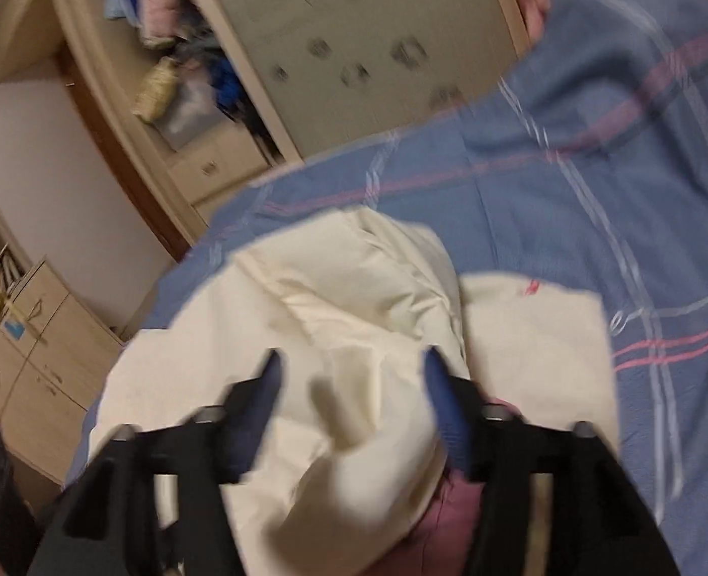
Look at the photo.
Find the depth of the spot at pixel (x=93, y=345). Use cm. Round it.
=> roughly 104 centimeters
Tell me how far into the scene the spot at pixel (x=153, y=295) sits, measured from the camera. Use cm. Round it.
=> roughly 184 centimeters
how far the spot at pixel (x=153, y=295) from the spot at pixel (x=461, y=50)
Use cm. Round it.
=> roughly 219 centimeters
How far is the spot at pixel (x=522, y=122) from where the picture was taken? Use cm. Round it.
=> roughly 45 centimeters
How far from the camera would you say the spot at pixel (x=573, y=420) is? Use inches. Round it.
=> roughly 6 inches
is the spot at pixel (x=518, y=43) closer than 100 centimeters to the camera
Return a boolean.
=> true
